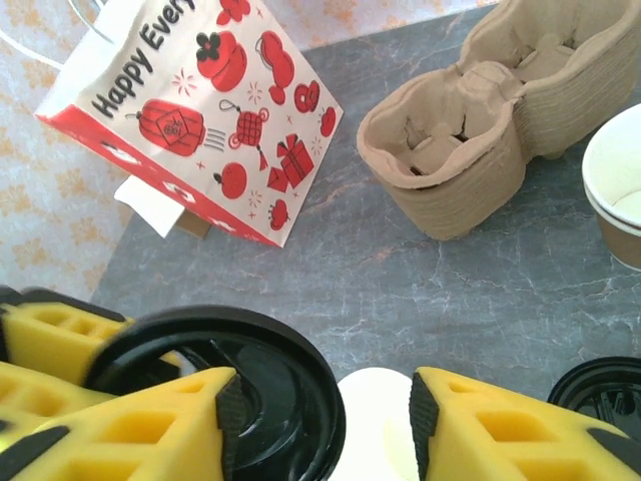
### From the end effector's own viewpoint, up or down to point at the lid at <292, 438>?
Camera frame says down.

### Could you work out how far sideways the hand must move to line up with the lid at <292, 438>?
From here, 1.2 cm left.

### Give the depth of the lid at <292, 438> relative to the camera.
Depth: 13.9 cm.

